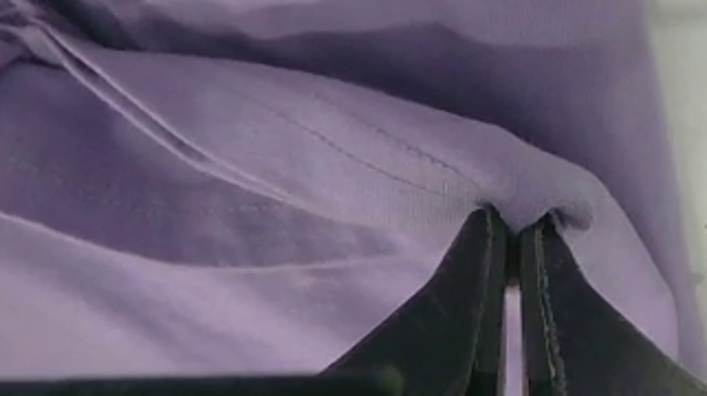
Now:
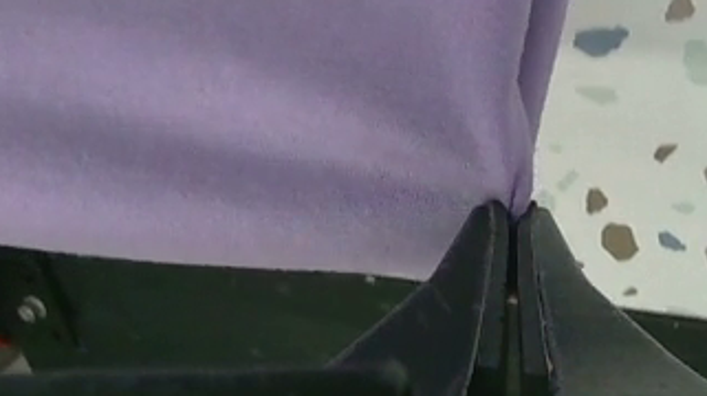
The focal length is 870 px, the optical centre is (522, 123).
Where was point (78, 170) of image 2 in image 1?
out of view
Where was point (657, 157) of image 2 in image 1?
out of view
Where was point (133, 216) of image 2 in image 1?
out of view
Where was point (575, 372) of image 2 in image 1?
on the gripper
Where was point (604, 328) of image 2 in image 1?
on the gripper
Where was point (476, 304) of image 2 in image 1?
on the gripper
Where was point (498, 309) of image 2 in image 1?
on the gripper
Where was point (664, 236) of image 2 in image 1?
out of view
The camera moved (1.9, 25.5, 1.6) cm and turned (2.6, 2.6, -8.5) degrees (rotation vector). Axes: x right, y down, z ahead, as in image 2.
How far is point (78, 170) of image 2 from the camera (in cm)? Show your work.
Same point in image 1: out of view, so can't triangulate
Depth by eye ~ 16.4 cm
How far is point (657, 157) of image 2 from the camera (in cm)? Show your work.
Same point in image 1: out of view, so can't triangulate
Depth by eye ~ 32.0 cm
